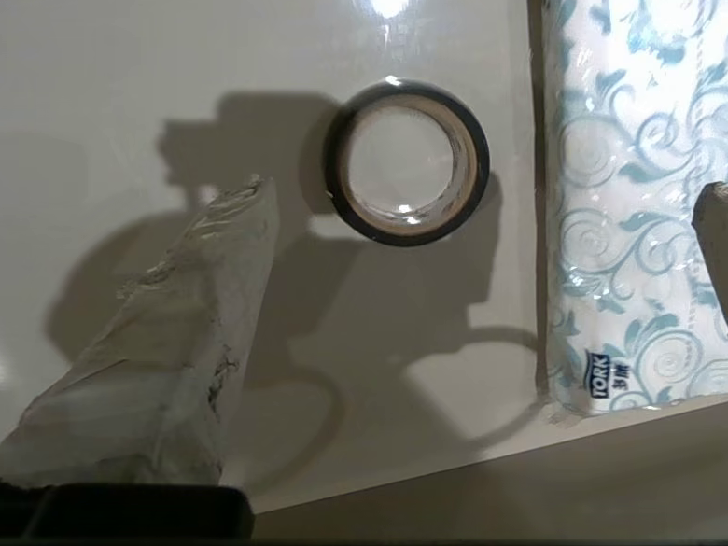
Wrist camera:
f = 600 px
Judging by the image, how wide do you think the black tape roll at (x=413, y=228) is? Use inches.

2.7 in.

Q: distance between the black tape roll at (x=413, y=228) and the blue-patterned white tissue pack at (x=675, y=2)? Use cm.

13.4 cm.

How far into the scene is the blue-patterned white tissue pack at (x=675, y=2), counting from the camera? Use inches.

8.6 in.

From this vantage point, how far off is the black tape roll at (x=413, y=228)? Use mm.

258 mm.

